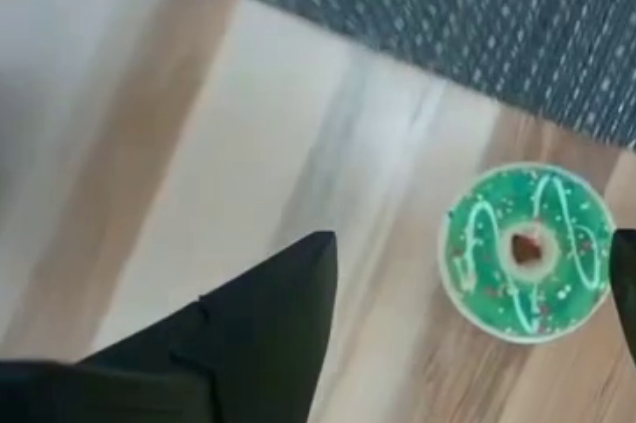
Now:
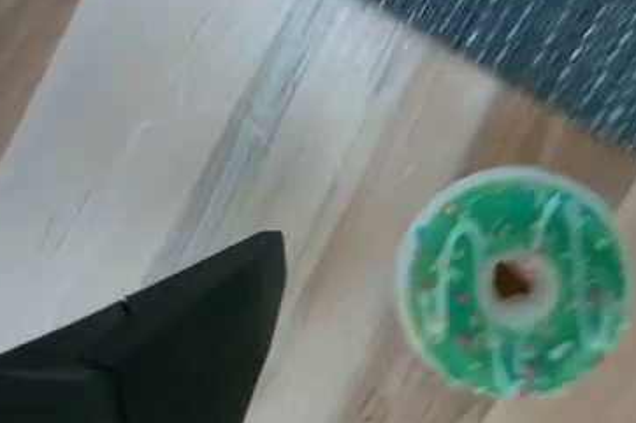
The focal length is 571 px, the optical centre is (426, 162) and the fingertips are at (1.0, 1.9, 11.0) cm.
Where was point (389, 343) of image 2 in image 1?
[440, 316]
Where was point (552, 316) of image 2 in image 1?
[557, 267]
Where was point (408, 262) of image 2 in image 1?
[444, 237]
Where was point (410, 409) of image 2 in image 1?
[462, 369]
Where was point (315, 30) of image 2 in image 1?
[364, 86]
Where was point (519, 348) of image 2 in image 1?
[534, 293]
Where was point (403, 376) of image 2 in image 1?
[454, 341]
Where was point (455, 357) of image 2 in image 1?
[486, 305]
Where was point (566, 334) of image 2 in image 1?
[568, 278]
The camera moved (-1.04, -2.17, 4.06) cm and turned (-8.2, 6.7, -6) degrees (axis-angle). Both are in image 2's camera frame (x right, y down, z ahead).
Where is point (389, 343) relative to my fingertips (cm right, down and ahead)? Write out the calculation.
Match in image 1: (440, 316)
Lens distortion: small
Without the rotation = (440, 316) rotated by (8.2, -6.7, 6) degrees = (362, 229)
Shift in y = 229 - 343 = -114 px
Pixels from centre = 229 - 162 = 67 px
Depth = (focal length × move down - pixels from centre × move ahead) / shift = (571 × (-2.17) - 67 × 4.06) / (-114) = (-1239.07 - 272.02) / (-114) = -1511.09 / (-114) = 13.3 cm
Right of the camera = (x - centre x) × depth / focal length = (389 - 426) × 13.3 / 571 = -0.9 cm
Down from the camera = (y - centre y) × depth / focal length = (343 - 162) × 13.3 / 571 = 4.2 cm
From the fingertips = (right, down, depth) - fingertips = (-0.9, 4.2, 13.3) - (1.0, 1.9, 11.0) = (-1.9, 2.3, 2.3) cm
Would the fingertips close on that exact spot? no
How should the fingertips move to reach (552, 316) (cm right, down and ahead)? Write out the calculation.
Match in image 1: (557, 267)
Lens distortion: small
Without the rotation = (557, 267) rotated by (8.2, -6.7, 6) degrees = (480, 192)
Shift in y = 192 - 316 = -124 px
Pixels from centre = 192 - 162 = 30 px
Depth = (focal length × move down - pixels from centre × move ahead) / shift = (571 × (-2.17) - 30 × 4.06) / (-124) = (-1239.07 - 121.8) / (-124) = -1360.87 / (-124) = 11.0 cm
Right of the camera = (x - centre x) × depth / focal length = (552 - 426) × 11.0 / 571 = 2.4 cm
Down from the camera = (y - centre y) × depth / focal length = (316 - 162) × 11.0 / 571 = 3.0 cm
From the fingertips = (right, down, depth) - fingertips = (2.4, 3.0, 11.0) - (1.0, 1.9, 11.0) = (1.4, 1.1, 0.0) cm
Would the fingertips close on that exact spot? maybe
